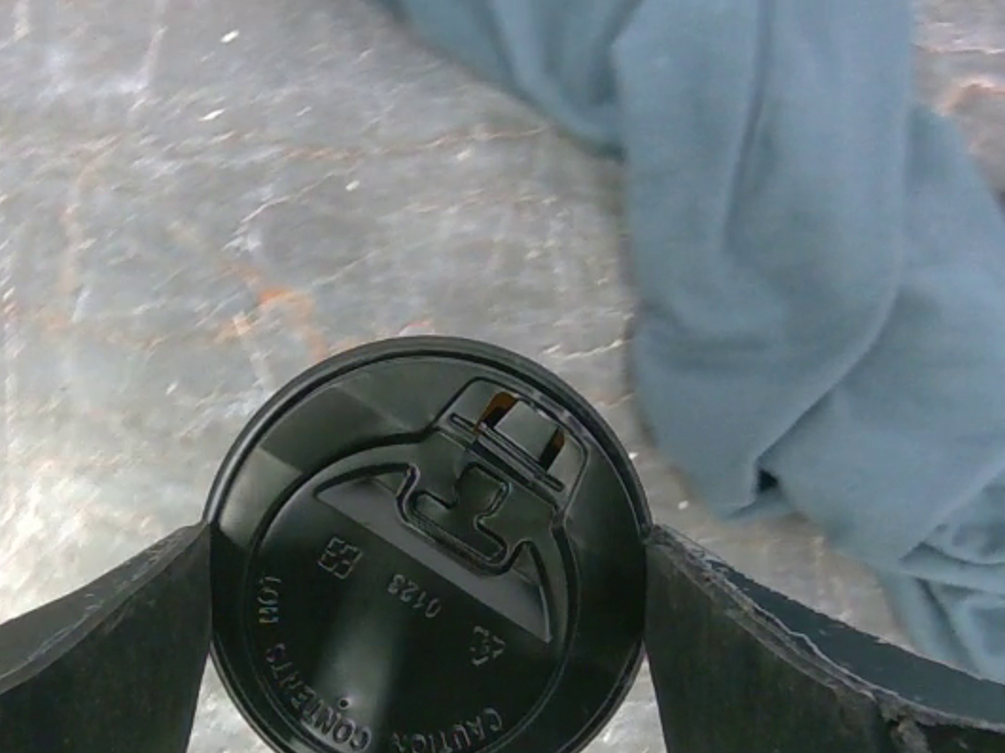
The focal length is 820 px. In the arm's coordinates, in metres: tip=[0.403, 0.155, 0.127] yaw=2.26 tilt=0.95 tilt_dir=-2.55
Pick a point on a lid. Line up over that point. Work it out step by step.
Lid: at (428, 513)
Spot straight below the gripper: (424, 542)
Error right in the picture: about 0.000 m
Error up in the picture: about 0.005 m
Picture right, in the arm's axes = (cos(yaw), sin(yaw)) = (cos(2.26), sin(2.26)) = (-0.636, 0.772)
Picture up, in the arm's axes = (-sin(yaw), cos(yaw)) = (-0.772, -0.636)
Move = error right * picture right + error up * picture up = 0.000 * (-0.636, 0.772) + 0.005 * (-0.772, -0.636) = (-0.004, -0.003) m
Target = tip + move = (0.403, 0.155) + (-0.004, -0.003) = (0.399, 0.152) m
Distance to move = sqrt((-0.004)^2 + (-0.003)^2) = 0.005 m
Lined up before moving (within 0.02 m)? 0.005 < 0.02, so yes
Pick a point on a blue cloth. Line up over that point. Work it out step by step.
Blue cloth: at (1002, 458)
Spot straight below the gripper: (424, 542)
Error right in the picture: about 0.182 m
Error up in the picture: about 0.020 m
Picture right, in the arm's axes = (cos(yaw), sin(yaw)) = (cos(2.26), sin(2.26)) = (-0.636, 0.772)
Picture up, in the arm's axes = (-sin(yaw), cos(yaw)) = (-0.772, -0.636)
Move = error right * picture right + error up * picture up = 0.182 * (-0.636, 0.772) + 0.020 * (-0.772, -0.636) = (-0.131, 0.128) m
Target = tip + move = (0.403, 0.155) + (-0.131, 0.128) = (0.272, 0.283) m
Distance to move = sqrt((-0.131)^2 + 0.128^2) = 0.183 m
Lined up before moving (within 0.02 m)? 0.183 >= 0.02, so no
